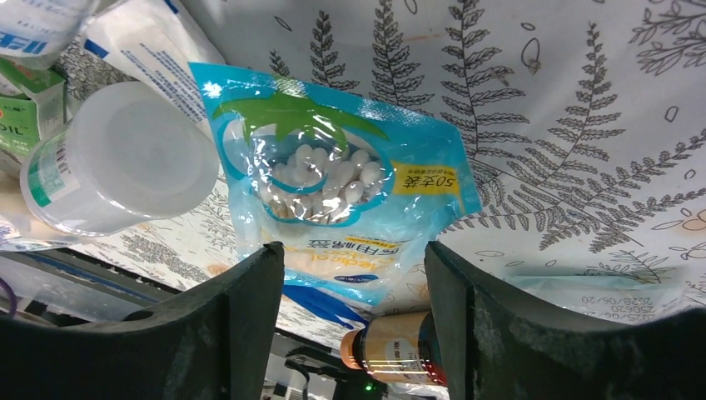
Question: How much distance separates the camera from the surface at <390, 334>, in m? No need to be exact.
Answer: 0.23

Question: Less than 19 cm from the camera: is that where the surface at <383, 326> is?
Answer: nope

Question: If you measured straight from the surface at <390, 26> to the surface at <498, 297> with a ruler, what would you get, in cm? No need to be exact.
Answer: 7

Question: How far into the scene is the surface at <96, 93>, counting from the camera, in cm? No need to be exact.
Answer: 11

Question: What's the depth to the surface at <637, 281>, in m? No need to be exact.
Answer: 0.15

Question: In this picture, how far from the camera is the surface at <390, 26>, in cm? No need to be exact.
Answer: 9

